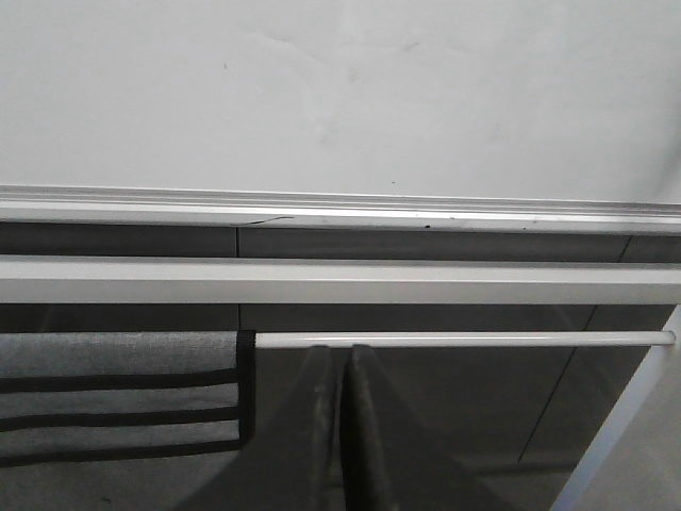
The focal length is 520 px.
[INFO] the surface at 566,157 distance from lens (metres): 0.275
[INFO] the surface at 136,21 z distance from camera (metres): 0.218
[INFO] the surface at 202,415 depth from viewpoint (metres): 0.365
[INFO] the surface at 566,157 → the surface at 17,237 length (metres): 0.289
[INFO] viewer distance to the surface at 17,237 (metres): 0.276
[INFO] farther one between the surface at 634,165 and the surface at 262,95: surface at 634,165
